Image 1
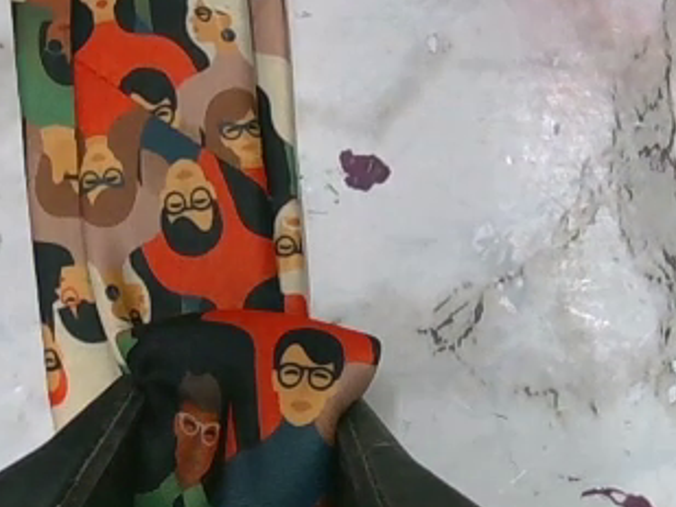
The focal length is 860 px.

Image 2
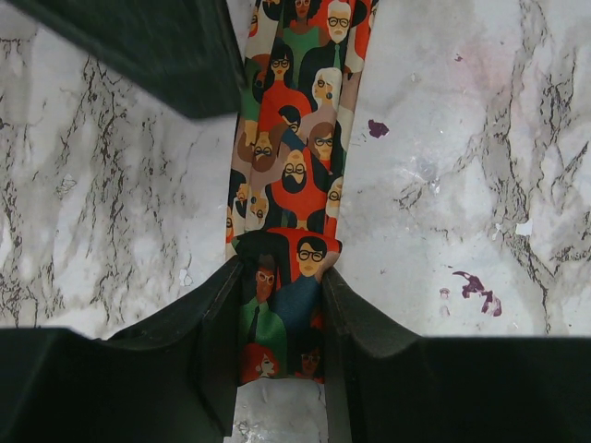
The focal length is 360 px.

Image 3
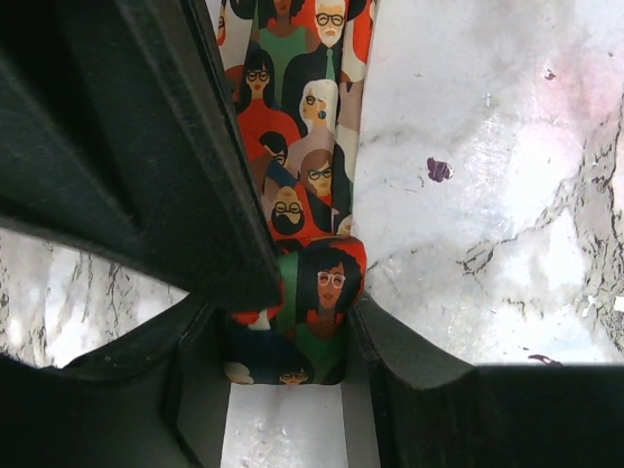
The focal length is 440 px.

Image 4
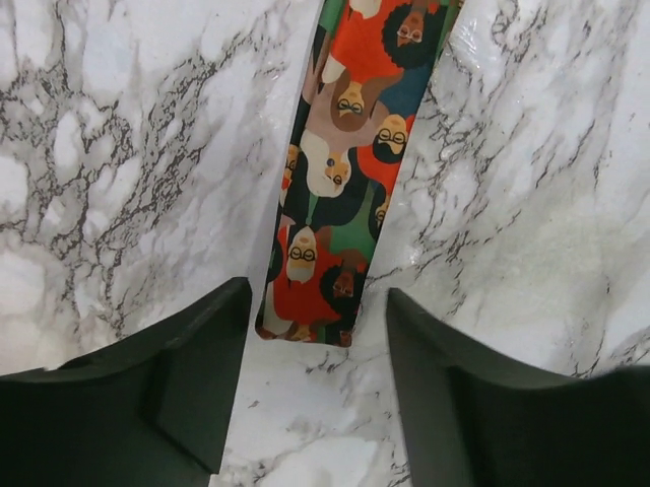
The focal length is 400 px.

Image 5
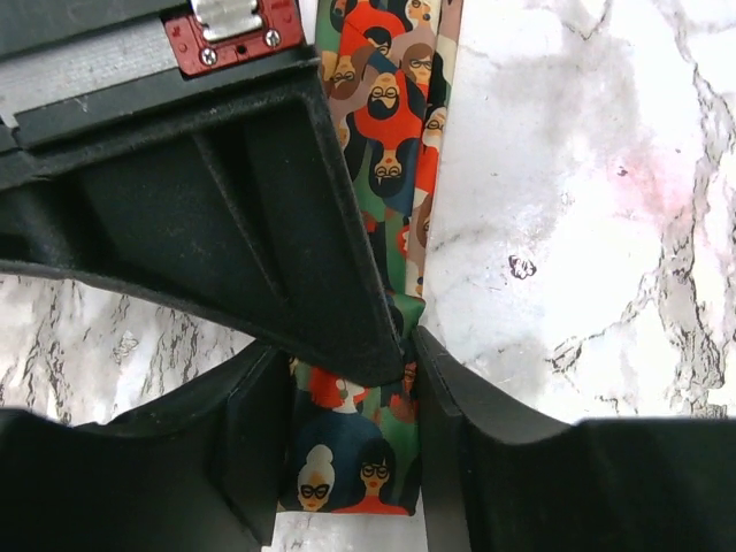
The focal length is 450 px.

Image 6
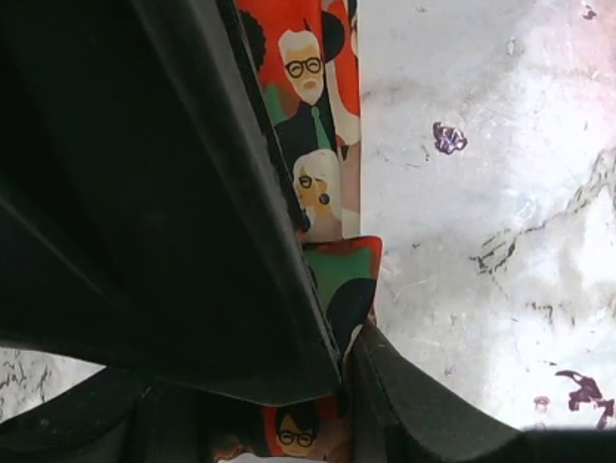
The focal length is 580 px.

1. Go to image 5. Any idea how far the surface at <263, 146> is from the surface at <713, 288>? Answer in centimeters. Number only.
15.3
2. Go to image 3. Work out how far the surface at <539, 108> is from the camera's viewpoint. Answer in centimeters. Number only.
15.0
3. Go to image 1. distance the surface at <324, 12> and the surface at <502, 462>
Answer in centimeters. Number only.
9.3
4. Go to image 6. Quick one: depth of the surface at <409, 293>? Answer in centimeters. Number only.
15.5
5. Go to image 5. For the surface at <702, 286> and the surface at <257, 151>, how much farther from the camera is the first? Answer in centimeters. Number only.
5.9
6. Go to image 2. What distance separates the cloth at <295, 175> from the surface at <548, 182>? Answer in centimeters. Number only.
11.1
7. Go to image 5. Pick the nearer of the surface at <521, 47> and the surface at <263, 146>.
surface at <263, 146>
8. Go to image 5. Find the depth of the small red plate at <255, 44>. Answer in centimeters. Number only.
7.0
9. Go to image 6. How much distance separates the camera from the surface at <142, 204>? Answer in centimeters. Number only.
6.0
